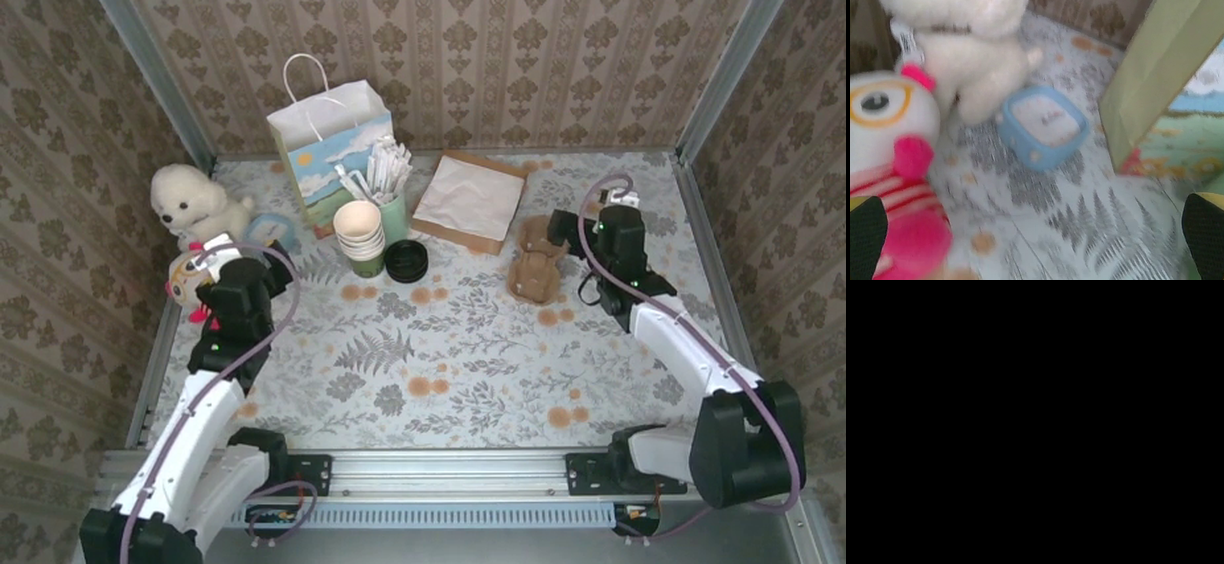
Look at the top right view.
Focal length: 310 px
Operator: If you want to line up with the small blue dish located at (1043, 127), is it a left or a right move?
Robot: right
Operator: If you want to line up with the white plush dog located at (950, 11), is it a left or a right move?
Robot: left
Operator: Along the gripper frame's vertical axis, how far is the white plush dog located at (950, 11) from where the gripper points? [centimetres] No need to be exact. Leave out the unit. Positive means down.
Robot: -2
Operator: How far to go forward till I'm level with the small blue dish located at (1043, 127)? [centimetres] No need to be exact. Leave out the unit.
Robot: 23
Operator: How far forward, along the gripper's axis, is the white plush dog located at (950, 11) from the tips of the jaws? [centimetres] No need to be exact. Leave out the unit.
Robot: 21
